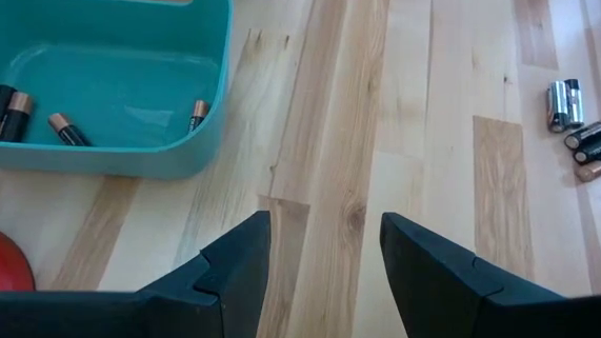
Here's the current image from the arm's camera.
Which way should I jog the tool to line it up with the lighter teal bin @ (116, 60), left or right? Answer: Left
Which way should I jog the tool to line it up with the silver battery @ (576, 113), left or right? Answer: Right
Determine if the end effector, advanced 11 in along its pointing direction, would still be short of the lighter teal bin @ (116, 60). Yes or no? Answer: No
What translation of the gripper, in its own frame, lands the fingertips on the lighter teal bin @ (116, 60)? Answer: 169 mm to the left; 45 mm up; 211 mm forward
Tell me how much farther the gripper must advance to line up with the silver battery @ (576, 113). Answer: 205 mm
